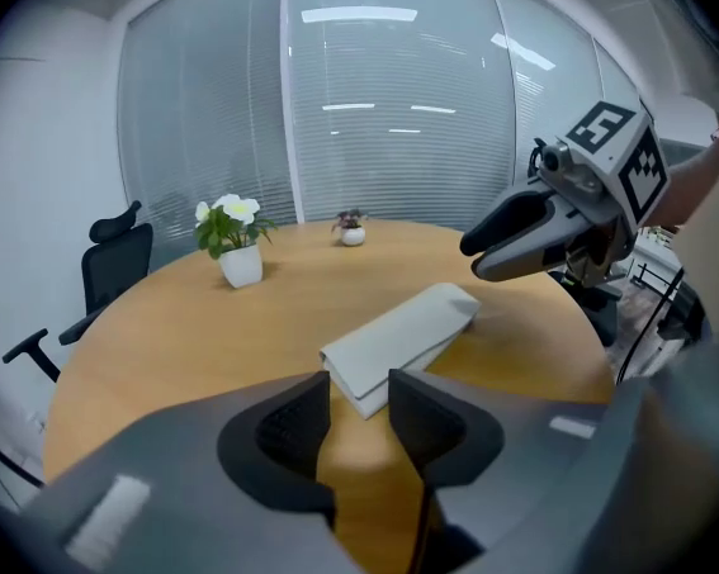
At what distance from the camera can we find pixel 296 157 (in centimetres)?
68.3

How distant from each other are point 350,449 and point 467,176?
106.8 cm

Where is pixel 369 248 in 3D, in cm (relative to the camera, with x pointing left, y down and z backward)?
(-2.3, -8.9, -43.9)

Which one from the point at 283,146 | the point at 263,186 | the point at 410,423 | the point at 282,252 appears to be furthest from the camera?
the point at 263,186

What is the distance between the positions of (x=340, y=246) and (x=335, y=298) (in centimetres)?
23.5

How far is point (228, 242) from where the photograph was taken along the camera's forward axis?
27.2 centimetres

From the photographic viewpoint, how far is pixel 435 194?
81.3cm

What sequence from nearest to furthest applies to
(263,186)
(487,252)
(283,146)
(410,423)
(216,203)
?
(410,423) → (487,252) → (216,203) → (283,146) → (263,186)

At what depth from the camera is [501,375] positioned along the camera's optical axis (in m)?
0.136

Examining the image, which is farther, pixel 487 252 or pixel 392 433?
pixel 487 252

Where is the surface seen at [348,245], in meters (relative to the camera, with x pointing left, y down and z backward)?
(0.028, -0.103, -0.460)

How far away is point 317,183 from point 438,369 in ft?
2.759

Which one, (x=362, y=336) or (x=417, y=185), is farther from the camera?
(x=417, y=185)

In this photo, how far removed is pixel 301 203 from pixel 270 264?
49.9 centimetres

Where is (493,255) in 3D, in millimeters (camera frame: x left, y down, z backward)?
(-110, -25, -136)

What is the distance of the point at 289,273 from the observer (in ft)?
1.135

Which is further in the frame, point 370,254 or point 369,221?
point 369,221

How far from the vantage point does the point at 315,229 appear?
2.165 ft

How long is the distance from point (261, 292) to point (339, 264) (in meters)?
0.152

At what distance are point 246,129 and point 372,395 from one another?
3.367 feet

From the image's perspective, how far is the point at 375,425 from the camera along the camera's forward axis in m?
0.116

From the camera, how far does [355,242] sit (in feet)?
1.483

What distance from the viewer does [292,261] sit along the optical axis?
0.398 metres
